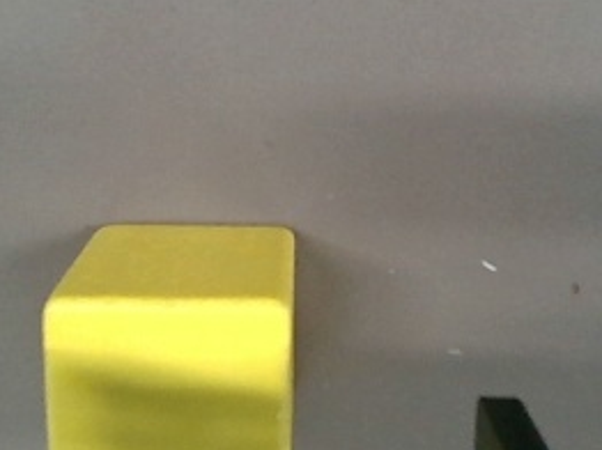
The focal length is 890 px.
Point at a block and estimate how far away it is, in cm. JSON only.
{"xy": [166, 327], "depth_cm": 18.1}
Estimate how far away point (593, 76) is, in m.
0.215
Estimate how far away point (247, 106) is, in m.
0.219
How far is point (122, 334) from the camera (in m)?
0.181
